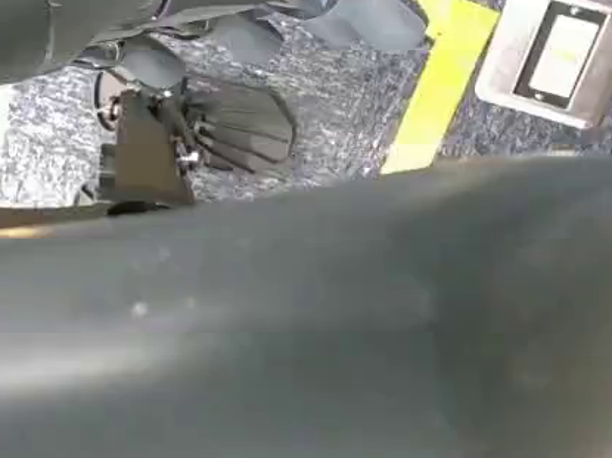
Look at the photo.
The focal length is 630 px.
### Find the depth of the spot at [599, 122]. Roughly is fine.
Around 22 in

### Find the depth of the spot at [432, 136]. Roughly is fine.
Around 23 in

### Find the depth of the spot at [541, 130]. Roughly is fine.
Around 23 in

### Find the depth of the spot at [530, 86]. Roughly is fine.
Around 22 in

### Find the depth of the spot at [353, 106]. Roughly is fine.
Around 24 in

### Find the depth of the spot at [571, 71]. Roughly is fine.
Around 22 in

